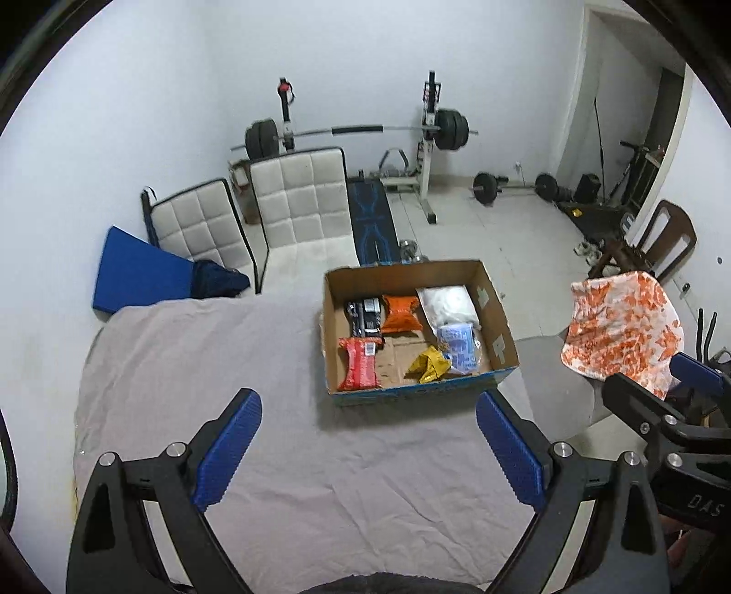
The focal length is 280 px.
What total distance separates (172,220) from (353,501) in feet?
3.914

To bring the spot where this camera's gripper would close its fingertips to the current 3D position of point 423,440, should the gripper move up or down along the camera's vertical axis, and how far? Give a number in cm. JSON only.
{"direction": "down", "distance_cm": 20.5}

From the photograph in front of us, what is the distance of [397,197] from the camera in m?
2.213

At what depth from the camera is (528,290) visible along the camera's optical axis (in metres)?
1.596

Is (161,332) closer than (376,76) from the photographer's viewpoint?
Yes

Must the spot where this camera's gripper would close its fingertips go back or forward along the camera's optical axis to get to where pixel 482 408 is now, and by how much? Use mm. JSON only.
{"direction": "back", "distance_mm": 23}

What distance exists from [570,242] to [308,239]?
216.3 cm

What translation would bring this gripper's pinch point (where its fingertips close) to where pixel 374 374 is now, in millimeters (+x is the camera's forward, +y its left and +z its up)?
(388, -18, -83)

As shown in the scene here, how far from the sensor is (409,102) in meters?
1.631

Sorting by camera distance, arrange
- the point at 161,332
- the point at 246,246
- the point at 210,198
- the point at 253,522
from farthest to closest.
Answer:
the point at 246,246 > the point at 210,198 > the point at 161,332 > the point at 253,522

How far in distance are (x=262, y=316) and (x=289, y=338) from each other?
100 mm

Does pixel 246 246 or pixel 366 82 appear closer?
pixel 246 246

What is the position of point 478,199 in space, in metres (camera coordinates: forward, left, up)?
(2.181, -0.986, 0.980)

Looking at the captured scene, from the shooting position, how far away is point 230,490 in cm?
41.3

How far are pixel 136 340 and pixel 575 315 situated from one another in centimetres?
145.5

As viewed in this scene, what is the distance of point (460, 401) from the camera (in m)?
0.517

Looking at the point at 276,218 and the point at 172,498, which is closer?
the point at 172,498

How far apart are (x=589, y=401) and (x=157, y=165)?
2.044 m

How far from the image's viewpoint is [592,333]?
0.776 metres

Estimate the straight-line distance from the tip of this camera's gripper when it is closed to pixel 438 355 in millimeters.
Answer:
400

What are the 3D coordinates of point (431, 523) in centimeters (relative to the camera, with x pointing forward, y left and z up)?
(37.7, -11.5, -37.0)

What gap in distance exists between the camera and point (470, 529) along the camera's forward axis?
1.183 feet

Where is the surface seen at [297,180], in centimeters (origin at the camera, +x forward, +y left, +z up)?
(105.1, 28.2, 54.6)

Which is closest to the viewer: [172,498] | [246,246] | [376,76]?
[172,498]

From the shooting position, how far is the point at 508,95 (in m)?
1.555

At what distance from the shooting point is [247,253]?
1.167m

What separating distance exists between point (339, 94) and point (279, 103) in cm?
42.3
